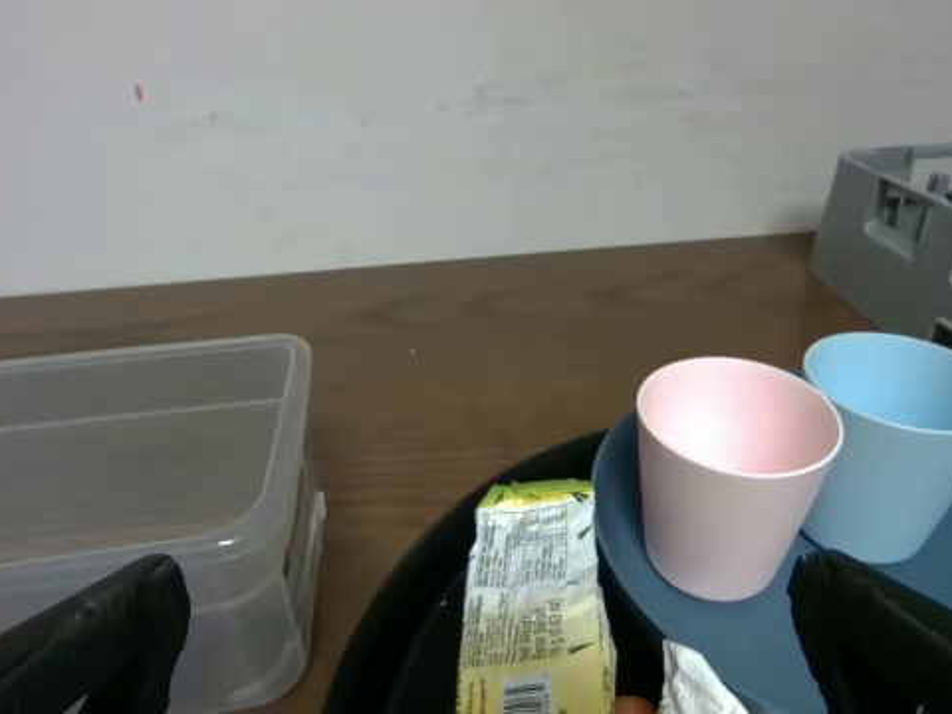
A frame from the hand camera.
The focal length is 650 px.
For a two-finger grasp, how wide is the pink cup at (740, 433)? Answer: 2.6 inches
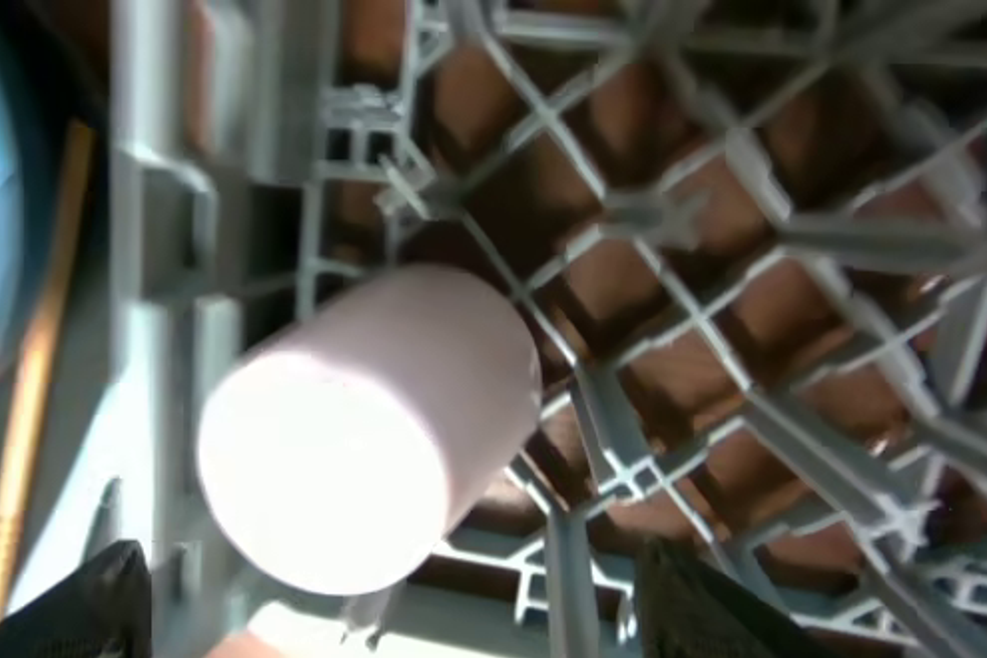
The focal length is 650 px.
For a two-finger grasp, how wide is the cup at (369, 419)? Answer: 2.1 inches
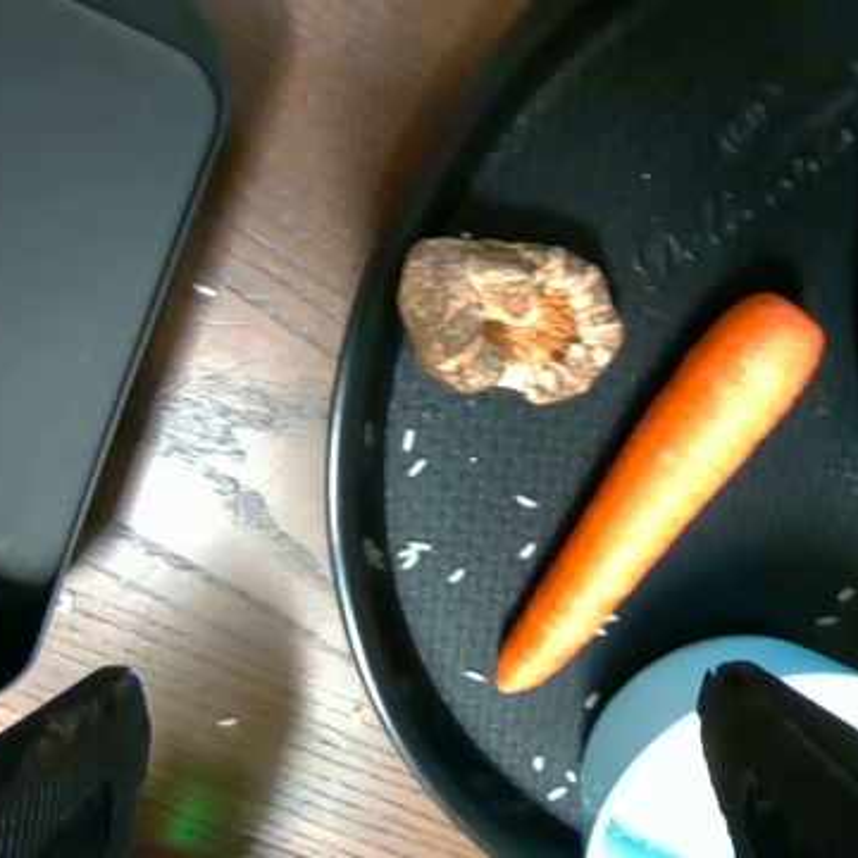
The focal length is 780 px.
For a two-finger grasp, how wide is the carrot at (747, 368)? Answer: 1.0 inches
